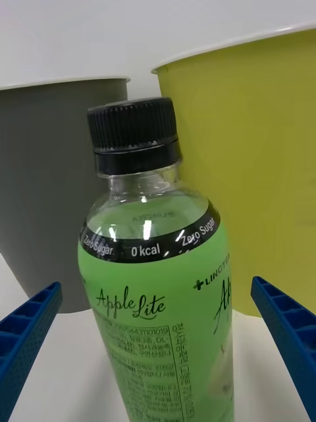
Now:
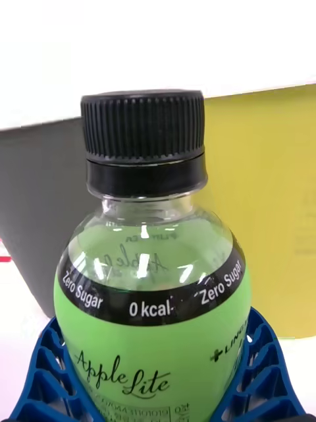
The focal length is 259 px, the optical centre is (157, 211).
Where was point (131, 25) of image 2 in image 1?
out of view
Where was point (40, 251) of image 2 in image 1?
[23, 231]
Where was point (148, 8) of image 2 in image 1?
out of view
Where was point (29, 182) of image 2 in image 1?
[10, 152]
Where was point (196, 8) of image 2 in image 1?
out of view
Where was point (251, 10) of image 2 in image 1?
out of view
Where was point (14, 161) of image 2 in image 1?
out of view
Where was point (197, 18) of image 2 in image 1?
out of view
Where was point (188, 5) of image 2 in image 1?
out of view
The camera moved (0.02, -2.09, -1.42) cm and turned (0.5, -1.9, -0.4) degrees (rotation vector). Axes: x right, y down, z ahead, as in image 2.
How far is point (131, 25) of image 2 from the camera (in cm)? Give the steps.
Match in image 1: out of view, so can't triangulate
Depth by eye ~ 30.9 cm
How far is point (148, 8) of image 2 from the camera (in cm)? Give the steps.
Match in image 1: out of view, so can't triangulate
Depth by eye ~ 29.9 cm
